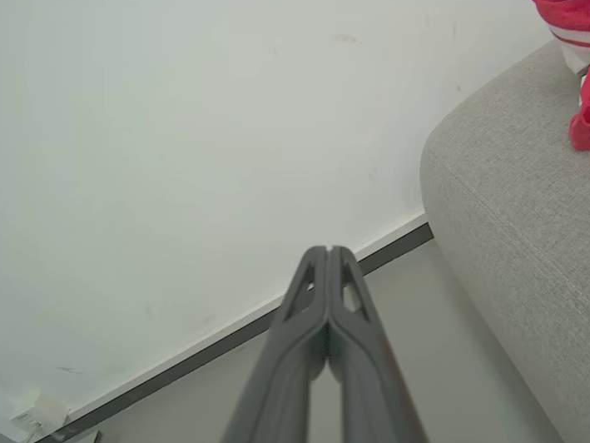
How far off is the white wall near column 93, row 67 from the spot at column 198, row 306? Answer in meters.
Roughly 0.496 meters.
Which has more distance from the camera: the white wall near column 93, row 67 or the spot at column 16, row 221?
My answer is the spot at column 16, row 221.
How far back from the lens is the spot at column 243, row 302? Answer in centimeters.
The depth is 90.1 centimeters.
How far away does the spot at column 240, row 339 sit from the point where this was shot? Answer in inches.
Close to 37.1 inches.
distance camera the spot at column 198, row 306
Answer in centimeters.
Depth: 89.9 centimeters.
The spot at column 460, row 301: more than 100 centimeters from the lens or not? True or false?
False.
